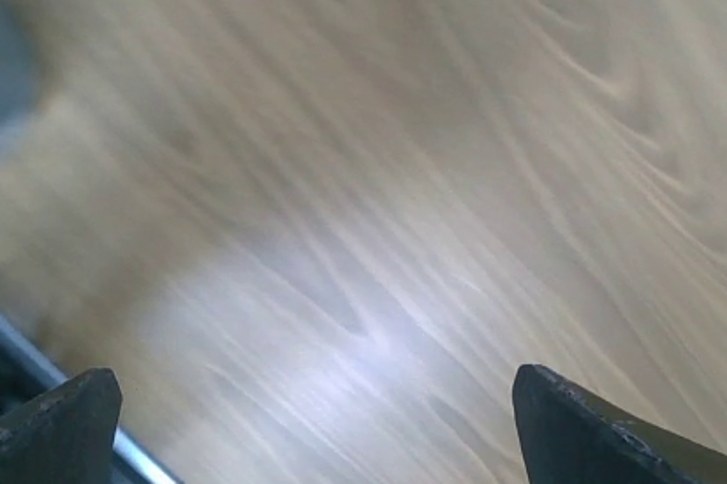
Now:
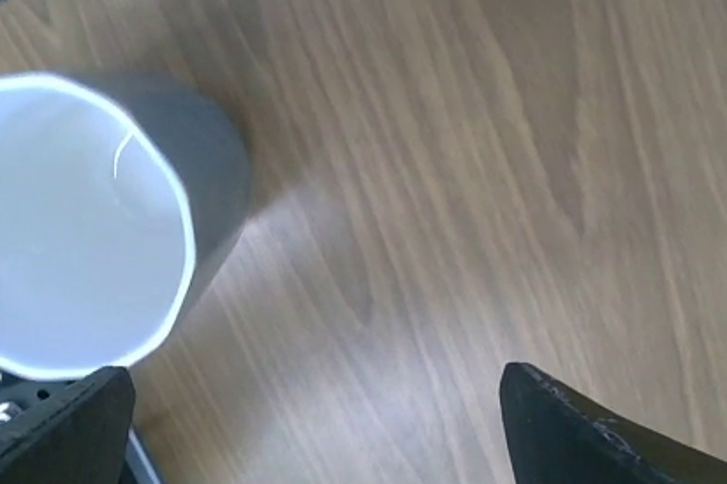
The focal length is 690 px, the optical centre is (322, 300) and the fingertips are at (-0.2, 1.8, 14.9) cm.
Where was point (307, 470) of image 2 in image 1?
[199, 322]
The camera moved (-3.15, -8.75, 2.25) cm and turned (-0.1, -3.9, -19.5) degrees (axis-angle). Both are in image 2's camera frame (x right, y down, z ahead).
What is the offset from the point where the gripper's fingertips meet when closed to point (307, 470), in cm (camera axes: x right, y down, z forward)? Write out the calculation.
In image 1: (199, 322)
Lens distortion: small
Without the rotation = (199, 322) rotated by (0.1, 3.9, 19.5) degrees = (246, 287)
Parallax in y = 287 - 470 = -183 px
Pixels from centre = 287 - 300 = -13 px
Depth = (focal length * move down - pixels from centre * move ahead) / parallax = (690 * (-8.75) - (-13) * 2.25) / (-183) = (-6037.5 - (-29.25)) / (-183) = -6008.25 / (-183) = 32.8 cm
Right of the camera = (x - centre x) * depth / focal length = (307 - 322) * 32.8 / 690 = -0.7 cm
Down from the camera = (y - centre y) * depth / focal length = (470 - 300) * 32.8 / 690 = 8.1 cm
From the fingertips = (right, down, depth) - fingertips = (-0.7, 8.1, 32.8) - (-0.2, 1.8, 14.9) = (-0.5, 6.3, 17.9) cm
Between the fingers? no
